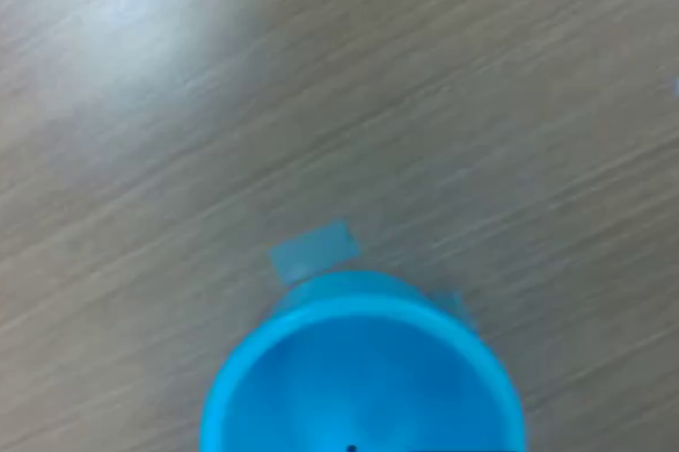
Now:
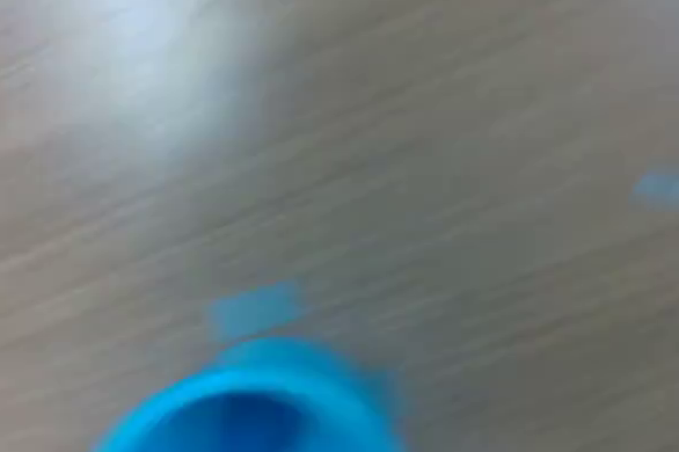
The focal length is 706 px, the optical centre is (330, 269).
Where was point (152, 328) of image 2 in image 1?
[221, 277]
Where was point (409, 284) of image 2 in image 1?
[470, 203]
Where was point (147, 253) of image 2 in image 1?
[208, 203]
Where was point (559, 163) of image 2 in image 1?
[611, 62]
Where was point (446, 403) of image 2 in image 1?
[517, 317]
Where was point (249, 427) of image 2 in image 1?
[329, 361]
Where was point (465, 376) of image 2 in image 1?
[533, 287]
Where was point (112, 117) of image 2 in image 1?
[157, 71]
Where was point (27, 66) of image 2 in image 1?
[65, 29]
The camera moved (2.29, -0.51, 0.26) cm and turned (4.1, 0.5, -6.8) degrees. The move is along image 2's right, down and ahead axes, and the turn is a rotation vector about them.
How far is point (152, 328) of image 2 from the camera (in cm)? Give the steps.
Match in image 1: (221, 277)
Lens distortion: small
With the camera's turn undone = (221, 277) rotated by (-4.1, -0.5, 6.8) degrees = (211, 314)
Parallax in x = 211 − 152 = 59 px
Pixels from centre = 211 − 330 = -119 px
Depth = (focal length × move right − pixels from centre × move ahead) ÷ parallax = (706 × 2.29 − (-119) × 0.26) ÷ 59 = (1616.74 − (-30.94)) ÷ 59 = 1647.68 ÷ 59 = 27.9 cm
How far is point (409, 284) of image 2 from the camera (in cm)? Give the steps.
Match in image 1: (470, 203)
Lens distortion: small
With the camera's turn undone = (470, 203) rotated by (-4.1, -0.5, 6.8) degrees = (467, 270)
Parallax in x = 467 − 409 = 58 px
Pixels from centre = 467 − 330 = 137 px
Depth = (focal length × move right − pixels from centre × move ahead) ÷ parallax = (706 × 2.29 − 137 × 0.26) ÷ 58 = (1616.74 − 35.62) ÷ 58 = 1581.12 ÷ 58 = 27.3 cm
